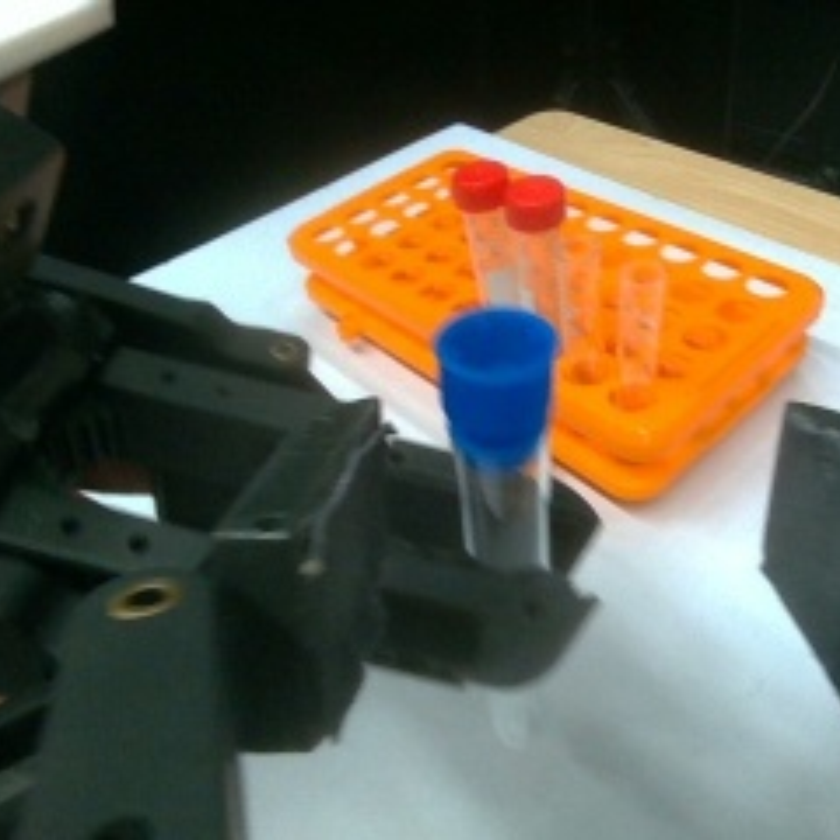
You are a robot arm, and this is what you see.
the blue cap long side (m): 0.02
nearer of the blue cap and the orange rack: blue cap
